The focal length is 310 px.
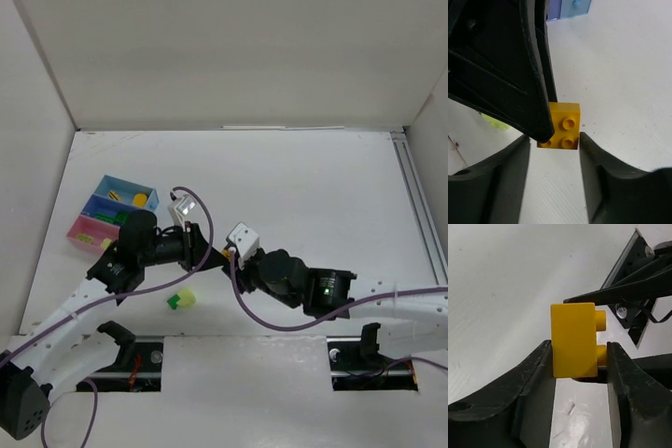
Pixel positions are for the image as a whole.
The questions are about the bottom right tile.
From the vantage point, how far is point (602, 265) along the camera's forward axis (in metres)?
0.499

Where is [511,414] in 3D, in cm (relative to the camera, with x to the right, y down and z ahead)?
(-1.1, 1.8, 7.3)

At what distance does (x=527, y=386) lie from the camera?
9.2 cm

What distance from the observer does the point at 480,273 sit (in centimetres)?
34.8

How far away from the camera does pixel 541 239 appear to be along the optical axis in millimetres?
415

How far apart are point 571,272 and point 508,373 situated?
360 millimetres

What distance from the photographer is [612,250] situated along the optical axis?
0.525m

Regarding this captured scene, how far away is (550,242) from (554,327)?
1.026 ft

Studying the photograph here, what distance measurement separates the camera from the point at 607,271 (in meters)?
0.508

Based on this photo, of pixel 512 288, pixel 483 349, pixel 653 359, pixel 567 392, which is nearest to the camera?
pixel 653 359

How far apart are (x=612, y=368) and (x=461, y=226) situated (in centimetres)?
29.0

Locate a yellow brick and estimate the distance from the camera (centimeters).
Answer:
(574, 340), 14.0 centimeters

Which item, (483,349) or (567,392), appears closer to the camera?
(483,349)

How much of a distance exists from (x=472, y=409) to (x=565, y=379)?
0.338 metres

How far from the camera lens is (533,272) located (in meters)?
0.400

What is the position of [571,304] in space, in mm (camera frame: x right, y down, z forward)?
(5, -14, 140)

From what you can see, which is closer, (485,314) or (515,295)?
(485,314)

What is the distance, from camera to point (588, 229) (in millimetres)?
490
